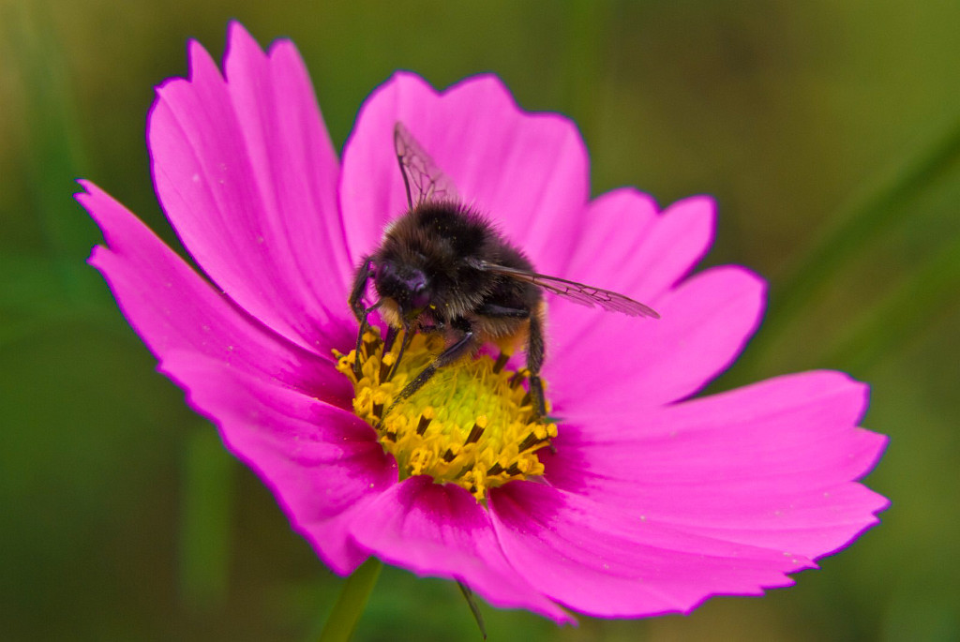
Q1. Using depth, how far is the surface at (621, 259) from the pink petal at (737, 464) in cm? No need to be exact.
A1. approximately 2 cm

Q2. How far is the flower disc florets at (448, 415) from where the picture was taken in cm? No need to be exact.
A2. approximately 11 cm

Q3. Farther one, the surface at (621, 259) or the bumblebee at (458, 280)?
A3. the surface at (621, 259)

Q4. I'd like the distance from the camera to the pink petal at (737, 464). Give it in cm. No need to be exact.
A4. approximately 11 cm

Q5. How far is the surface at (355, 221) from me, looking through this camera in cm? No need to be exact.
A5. approximately 12 cm

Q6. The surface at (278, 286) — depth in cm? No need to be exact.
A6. approximately 11 cm

